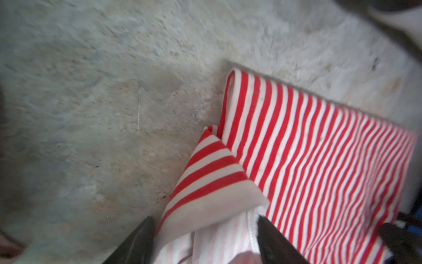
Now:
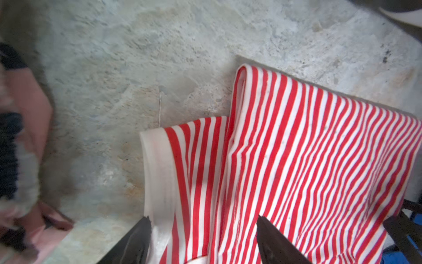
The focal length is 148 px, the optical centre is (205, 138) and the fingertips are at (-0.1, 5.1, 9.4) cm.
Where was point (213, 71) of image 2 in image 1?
[201, 68]
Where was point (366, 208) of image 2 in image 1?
[362, 221]
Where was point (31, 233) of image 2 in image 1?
out of view
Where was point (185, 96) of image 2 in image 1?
[169, 93]
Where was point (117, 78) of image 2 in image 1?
[87, 69]
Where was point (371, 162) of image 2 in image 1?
[365, 173]
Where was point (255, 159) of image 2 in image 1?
[247, 172]
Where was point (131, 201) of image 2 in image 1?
[101, 217]
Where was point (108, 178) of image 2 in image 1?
[72, 189]
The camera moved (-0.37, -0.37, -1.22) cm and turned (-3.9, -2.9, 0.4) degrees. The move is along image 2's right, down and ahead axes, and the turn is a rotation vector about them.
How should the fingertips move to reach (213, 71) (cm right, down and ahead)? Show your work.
Match in image 1: (201, 68)
Lens distortion: small
Without the rotation = (201, 68) rotated by (3.9, 2.9, -0.4) degrees = (208, 55)
Shift in y = 55 - 71 = -16 px
Pixels from centre = 55 - 138 = -83 px
Depth = (focal length * move down - pixels from centre * move ahead) / shift = (148 * (-0.37) - (-83) * (-1.22)) / (-16) = (-54.76 - 101.26) / (-16) = -156.02 / (-16) = 9.8 cm
Right of the camera ≈ 0.6 cm
Down from the camera ≈ -4.2 cm
From the fingertips = (right, down, depth) - fingertips = (0.6, -4.2, 9.8) - (-0.1, 5.1, 9.4) = (0.7, -9.3, 0.4) cm
Would the fingertips close on that exact spot? no
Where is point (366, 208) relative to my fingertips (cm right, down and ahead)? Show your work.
Match in image 1: (362, 221)
Lens distortion: small
Without the rotation = (362, 221) rotated by (3.9, 2.9, -0.4) degrees = (373, 211)
Shift in x = 373 - 366 = 7 px, too small to triangulate
Depth ≈ 16.9 cm
Right of the camera ≈ 18.6 cm
Down from the camera ≈ 7.3 cm
From the fingertips = (right, down, depth) - fingertips = (18.6, 7.3, 16.9) - (-0.1, 5.1, 9.4) = (18.7, 2.2, 7.5) cm
Would the fingertips close on that exact spot? no
